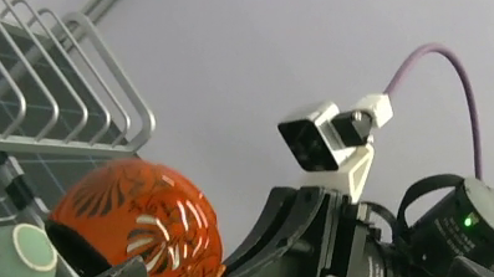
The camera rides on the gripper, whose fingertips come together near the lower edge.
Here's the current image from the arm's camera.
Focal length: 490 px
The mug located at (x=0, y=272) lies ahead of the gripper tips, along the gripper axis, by 14.0 centimeters.
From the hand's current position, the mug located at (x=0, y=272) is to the left.
